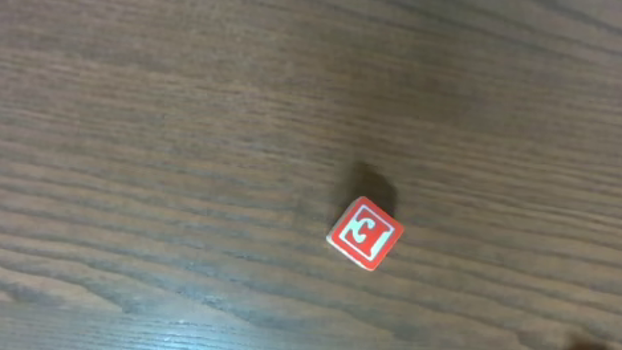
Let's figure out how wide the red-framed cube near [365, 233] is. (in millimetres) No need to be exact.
31
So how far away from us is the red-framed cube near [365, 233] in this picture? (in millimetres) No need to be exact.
230
